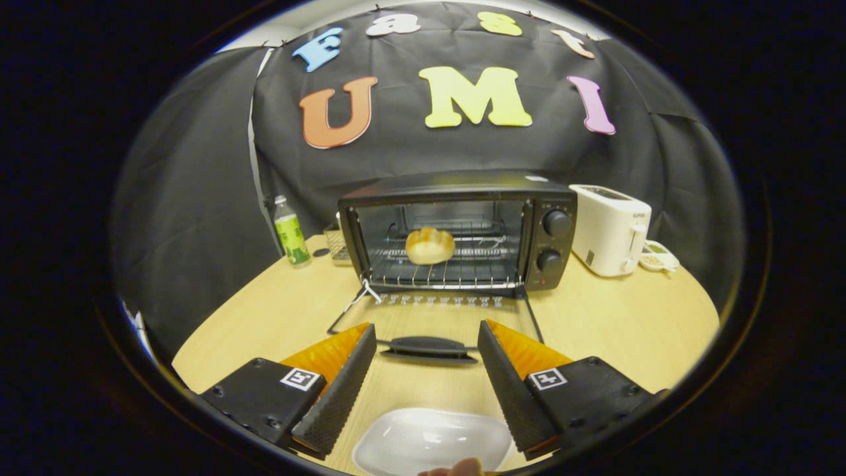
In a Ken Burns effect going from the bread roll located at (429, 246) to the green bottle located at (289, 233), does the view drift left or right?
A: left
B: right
A

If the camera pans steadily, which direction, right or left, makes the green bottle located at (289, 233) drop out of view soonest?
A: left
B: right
B

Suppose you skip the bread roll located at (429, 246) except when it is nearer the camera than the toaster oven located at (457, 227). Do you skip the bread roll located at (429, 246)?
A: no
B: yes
A

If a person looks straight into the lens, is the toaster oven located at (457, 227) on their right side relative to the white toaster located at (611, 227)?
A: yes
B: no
A

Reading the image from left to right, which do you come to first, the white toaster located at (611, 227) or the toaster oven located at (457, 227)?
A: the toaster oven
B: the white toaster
A

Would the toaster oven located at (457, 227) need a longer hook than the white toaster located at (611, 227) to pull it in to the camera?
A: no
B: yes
B

